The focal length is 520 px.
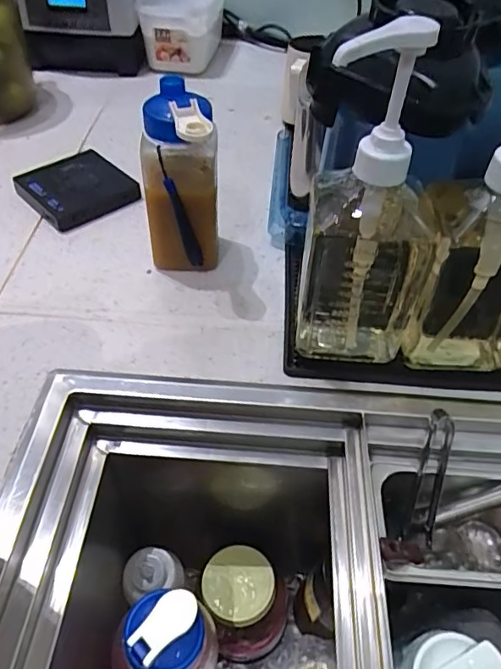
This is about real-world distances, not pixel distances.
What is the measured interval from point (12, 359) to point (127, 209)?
262 millimetres

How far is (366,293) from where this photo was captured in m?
0.491

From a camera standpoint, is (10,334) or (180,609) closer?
(180,609)

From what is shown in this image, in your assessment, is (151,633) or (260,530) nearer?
(151,633)

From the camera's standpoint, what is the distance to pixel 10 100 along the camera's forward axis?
0.792m

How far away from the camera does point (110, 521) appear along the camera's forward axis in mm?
560

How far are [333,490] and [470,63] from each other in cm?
40.4

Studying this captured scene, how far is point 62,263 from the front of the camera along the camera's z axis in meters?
0.603

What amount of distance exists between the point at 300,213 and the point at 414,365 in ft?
0.762

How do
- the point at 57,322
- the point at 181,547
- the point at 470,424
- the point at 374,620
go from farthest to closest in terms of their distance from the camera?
1. the point at 181,547
2. the point at 57,322
3. the point at 470,424
4. the point at 374,620

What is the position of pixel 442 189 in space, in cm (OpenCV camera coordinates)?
(16.3, -12.3, 44.1)

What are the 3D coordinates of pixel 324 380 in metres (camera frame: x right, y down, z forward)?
(0.072, 0.045, 0.502)

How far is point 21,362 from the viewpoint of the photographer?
1.654 feet

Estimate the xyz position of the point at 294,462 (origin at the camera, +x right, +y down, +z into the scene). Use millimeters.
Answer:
(42, 123, 499)

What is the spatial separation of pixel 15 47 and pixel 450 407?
777mm

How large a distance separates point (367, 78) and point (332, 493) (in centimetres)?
36.9

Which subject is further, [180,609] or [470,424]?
[470,424]

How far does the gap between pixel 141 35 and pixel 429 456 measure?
2.697 feet

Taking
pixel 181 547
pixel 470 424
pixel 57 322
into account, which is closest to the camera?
pixel 470 424

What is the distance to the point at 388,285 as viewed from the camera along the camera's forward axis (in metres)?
0.483

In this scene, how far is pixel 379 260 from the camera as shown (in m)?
0.472

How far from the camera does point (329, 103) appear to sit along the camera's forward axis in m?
0.601

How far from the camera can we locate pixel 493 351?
49.8cm
